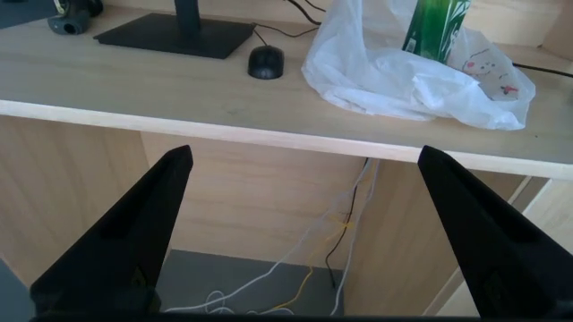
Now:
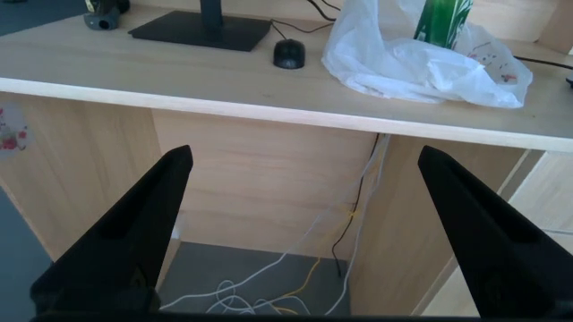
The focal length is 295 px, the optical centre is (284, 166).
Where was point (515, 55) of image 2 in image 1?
[516, 62]
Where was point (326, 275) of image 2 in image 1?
[319, 286]
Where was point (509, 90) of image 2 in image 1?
[508, 109]
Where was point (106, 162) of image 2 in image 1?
[83, 173]
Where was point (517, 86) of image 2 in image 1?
[518, 102]
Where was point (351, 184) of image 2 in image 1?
[344, 194]
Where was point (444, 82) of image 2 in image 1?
[433, 99]
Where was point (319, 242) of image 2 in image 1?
[312, 252]
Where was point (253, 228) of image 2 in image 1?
[244, 237]
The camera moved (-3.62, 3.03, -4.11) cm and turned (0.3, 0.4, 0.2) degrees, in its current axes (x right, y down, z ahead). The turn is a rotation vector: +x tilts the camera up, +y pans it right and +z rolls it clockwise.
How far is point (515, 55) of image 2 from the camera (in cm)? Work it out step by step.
Match in image 1: (516, 62)
Lens distortion: small
With the camera's turn undone = (516, 62) rotated by (-0.3, -0.4, -0.2) degrees = (512, 63)
Shift in y = 63 - 55 = 8 px, too small to triangulate
Depth ≈ 58.0 cm
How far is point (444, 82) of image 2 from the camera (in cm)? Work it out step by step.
Match in image 1: (433, 99)
Lens distortion: small
With the camera's turn undone = (433, 99) rotated by (-0.3, -0.4, -0.2) degrees = (430, 100)
Shift in y = 100 - 82 = 18 px
Pixels from centre = 100 - 166 = -66 px
Depth = (focal length × move down - pixels from centre × move ahead) / shift = (295 × 3.03 - (-66) × (-4.11)) / 18 = (893.85 - 271.26) / 18 = 622.59 / 18 = 34.6 cm
